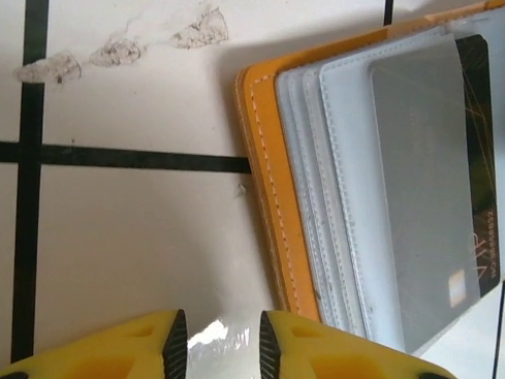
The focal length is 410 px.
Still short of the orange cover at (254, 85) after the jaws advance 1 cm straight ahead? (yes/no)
yes
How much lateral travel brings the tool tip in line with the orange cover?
Approximately 0.7 cm to the right.
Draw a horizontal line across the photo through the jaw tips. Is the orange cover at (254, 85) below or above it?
The orange cover at (254, 85) appears above the jaw tips in the photo.
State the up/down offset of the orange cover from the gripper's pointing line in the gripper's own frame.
Target offset 5.0 cm up.
